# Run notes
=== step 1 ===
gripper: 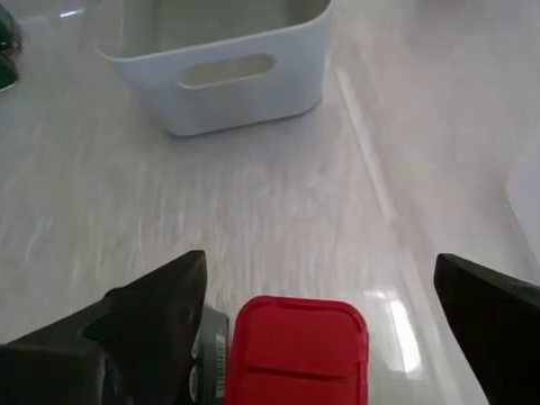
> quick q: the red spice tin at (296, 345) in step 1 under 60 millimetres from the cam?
No
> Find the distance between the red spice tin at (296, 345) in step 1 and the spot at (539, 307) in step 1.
The distance is about 80 millimetres.
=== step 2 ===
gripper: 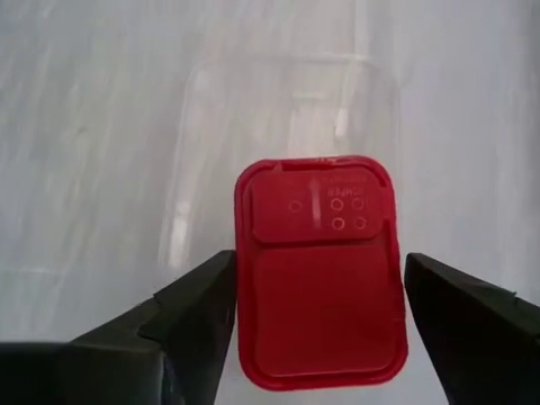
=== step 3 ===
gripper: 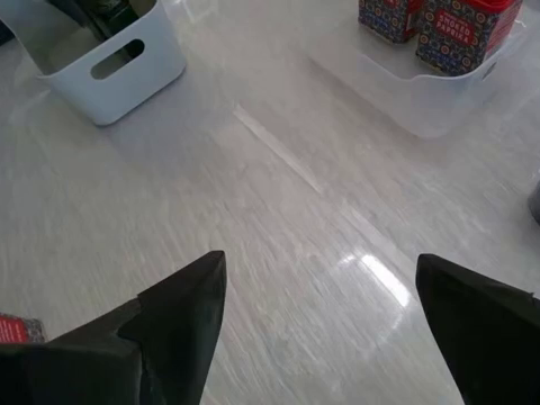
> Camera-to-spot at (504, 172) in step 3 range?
Close to 286 millimetres.
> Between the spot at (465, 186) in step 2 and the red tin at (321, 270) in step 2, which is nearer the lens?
The red tin at (321, 270) in step 2, it seems.
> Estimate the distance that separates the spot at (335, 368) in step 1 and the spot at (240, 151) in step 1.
Approximately 180 millimetres.
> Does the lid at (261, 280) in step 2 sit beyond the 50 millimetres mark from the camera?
Yes
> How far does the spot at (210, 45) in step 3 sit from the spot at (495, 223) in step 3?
Roughly 358 millimetres.
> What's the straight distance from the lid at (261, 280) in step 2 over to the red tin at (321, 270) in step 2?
approx 17 millimetres
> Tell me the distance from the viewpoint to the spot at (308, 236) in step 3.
Looks like 301 millimetres.
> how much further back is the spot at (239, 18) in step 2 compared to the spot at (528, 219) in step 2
The gap is 36 millimetres.
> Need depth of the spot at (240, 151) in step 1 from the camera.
I'd say 269 millimetres.
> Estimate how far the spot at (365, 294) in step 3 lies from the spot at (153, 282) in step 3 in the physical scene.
Approximately 177 millimetres.
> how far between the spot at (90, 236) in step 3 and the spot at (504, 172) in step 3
Close to 372 millimetres.
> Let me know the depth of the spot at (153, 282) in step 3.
It's 315 millimetres away.
